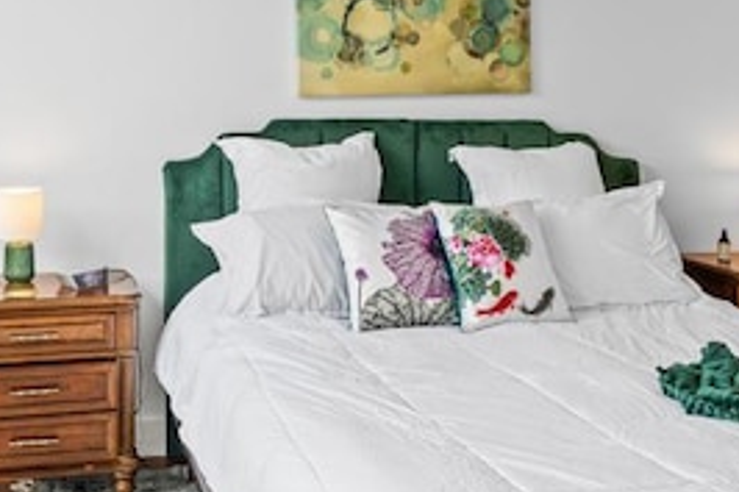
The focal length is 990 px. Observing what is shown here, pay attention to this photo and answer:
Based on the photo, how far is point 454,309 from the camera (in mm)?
3111

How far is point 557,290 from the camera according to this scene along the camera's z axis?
10.5 ft

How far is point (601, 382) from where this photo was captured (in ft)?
8.15

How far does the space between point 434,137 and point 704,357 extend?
161 cm

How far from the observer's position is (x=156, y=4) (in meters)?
3.67

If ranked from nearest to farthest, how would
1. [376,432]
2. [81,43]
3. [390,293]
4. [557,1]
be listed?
[376,432] < [390,293] < [81,43] < [557,1]

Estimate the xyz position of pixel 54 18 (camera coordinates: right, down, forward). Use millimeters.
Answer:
(-1174, -852, 3542)

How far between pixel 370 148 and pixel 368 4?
611 millimetres

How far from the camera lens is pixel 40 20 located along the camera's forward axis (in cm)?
353

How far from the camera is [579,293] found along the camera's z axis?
338cm

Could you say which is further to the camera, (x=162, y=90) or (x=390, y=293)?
(x=162, y=90)

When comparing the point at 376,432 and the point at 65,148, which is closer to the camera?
the point at 376,432

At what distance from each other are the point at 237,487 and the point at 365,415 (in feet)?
1.08

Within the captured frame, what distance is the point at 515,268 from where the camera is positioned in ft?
10.3

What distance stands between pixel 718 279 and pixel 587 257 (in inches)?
37.7

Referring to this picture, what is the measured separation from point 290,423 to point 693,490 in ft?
2.54

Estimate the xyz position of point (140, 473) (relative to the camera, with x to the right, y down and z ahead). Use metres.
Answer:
(-0.85, 0.85, 3.60)

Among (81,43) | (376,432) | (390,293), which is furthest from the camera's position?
(81,43)

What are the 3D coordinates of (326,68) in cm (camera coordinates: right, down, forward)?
(-18, -70, 389)

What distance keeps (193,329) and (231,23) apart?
1280 millimetres

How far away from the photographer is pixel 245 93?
12.5 feet

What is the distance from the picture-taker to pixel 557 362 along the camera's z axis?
267 centimetres
